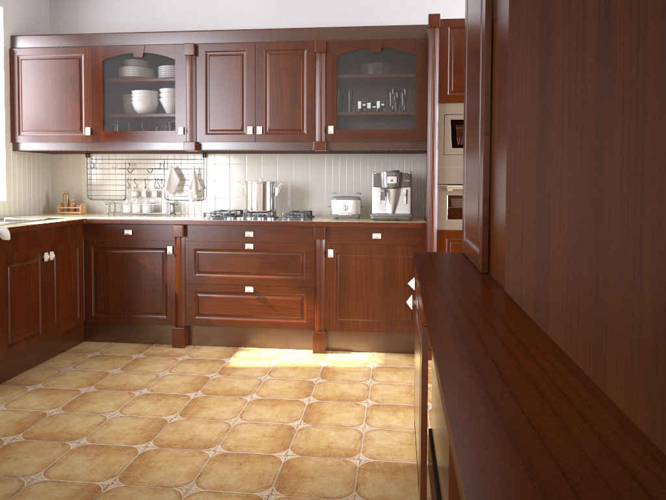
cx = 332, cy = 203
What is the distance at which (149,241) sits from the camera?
3677 mm

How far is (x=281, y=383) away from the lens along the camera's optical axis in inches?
119

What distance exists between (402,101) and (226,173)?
56.0 inches

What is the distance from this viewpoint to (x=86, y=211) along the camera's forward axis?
13.9 ft

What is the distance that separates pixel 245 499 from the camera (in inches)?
75.2

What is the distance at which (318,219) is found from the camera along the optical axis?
369 centimetres

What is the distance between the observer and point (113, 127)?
3806mm

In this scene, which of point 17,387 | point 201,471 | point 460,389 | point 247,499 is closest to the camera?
point 460,389

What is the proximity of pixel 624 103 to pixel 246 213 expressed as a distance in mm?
2796

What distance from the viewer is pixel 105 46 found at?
12.4 feet

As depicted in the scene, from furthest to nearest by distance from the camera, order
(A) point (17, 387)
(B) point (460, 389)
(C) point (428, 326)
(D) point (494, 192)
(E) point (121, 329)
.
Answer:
(E) point (121, 329)
(A) point (17, 387)
(D) point (494, 192)
(C) point (428, 326)
(B) point (460, 389)

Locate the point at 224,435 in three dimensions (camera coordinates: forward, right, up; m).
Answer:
(2.39, -0.45, -0.96)

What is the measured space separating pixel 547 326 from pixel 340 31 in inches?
106

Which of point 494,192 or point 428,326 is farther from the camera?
point 494,192

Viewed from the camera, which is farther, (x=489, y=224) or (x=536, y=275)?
(x=489, y=224)

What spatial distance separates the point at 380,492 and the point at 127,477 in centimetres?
90

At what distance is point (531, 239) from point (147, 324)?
295cm

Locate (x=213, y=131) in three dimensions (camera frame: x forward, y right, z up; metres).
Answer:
(3.73, -0.78, 0.47)

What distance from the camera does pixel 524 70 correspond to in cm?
135

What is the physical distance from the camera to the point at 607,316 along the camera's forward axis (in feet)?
4.43

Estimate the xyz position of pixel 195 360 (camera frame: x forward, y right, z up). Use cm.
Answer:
(339, -81, -92)

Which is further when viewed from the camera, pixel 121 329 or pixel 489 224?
pixel 121 329

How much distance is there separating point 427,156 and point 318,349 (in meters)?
1.35
